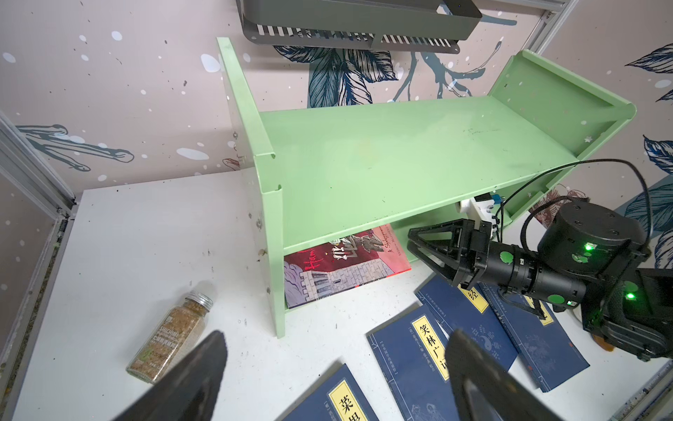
Left or right: which way must the jaws travel to line up with the spice jar at column 174, row 338?
=> left
How far is the spice jar at column 174, row 338 beyond where the jaws currently end, along the gripper axis in inches? Digits only.
=> 6.4
